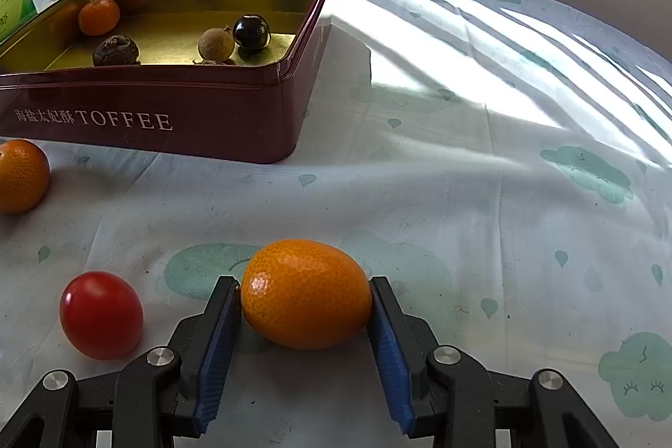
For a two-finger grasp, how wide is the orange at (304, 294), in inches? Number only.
1.5
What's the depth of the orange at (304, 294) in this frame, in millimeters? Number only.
98
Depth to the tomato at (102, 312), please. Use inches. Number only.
3.9
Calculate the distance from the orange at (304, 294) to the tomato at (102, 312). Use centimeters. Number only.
6.4
